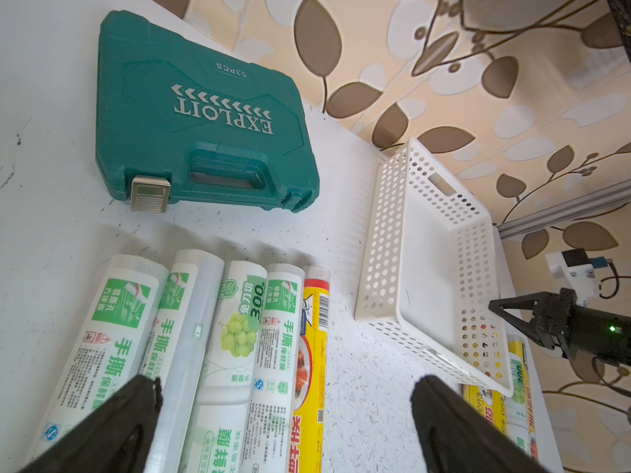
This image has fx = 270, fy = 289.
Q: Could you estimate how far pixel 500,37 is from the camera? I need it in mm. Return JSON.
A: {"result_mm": 438}
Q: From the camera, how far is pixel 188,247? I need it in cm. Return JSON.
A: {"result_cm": 28}
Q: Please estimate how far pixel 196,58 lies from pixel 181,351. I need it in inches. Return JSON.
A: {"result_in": 12}
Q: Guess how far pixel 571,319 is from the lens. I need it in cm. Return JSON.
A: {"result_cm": 42}
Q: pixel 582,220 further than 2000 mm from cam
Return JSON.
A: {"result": false}
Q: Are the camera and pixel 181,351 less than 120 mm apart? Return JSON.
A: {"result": false}
